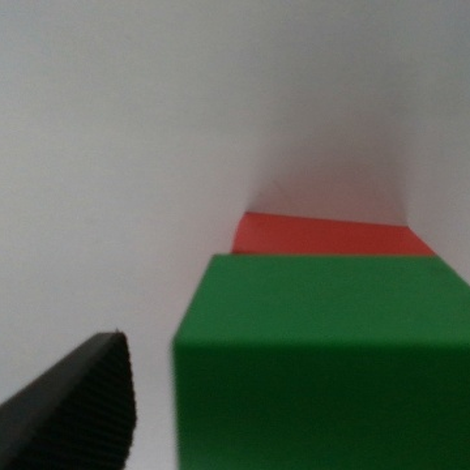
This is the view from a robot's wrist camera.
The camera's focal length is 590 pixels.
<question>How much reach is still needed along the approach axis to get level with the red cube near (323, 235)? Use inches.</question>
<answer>approximately 2.0 inches</answer>
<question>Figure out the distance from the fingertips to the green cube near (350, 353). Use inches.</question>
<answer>approximately 1.3 inches</answer>
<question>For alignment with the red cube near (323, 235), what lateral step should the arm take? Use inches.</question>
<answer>right by 0.1 inches</answer>
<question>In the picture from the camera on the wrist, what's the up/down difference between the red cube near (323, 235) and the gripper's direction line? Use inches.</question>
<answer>up by 0.6 inches</answer>
